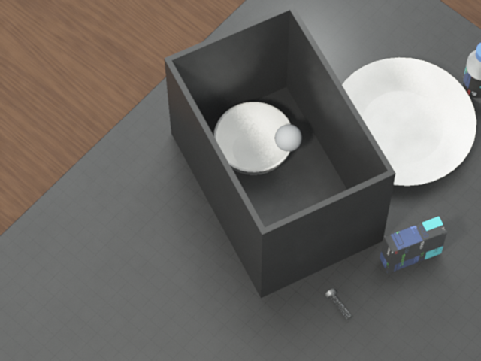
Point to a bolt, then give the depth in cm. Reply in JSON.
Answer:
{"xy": [337, 302], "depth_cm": 218.5}

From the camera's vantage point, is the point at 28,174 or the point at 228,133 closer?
the point at 228,133

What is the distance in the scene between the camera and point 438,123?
2321 millimetres

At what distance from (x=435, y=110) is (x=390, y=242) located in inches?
10.86

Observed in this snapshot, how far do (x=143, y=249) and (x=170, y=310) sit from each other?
0.341ft

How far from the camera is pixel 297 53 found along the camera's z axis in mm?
2214

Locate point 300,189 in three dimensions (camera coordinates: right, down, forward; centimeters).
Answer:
(8.9, 1.3, 227.4)

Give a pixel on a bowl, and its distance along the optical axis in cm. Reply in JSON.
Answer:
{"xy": [251, 138], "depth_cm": 230.8}

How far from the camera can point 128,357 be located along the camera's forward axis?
7.089 ft

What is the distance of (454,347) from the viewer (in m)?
2.166

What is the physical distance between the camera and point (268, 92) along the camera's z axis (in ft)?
7.680

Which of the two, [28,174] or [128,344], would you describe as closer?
[128,344]

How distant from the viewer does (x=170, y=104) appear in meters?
2.223

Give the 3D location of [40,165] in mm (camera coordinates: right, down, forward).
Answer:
(-420, -31, 3217)

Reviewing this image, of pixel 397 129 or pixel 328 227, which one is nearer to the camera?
pixel 328 227

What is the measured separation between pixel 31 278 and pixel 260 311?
0.335 m

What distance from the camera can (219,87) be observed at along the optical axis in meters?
2.253

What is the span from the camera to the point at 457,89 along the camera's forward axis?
2327mm

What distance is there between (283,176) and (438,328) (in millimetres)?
324
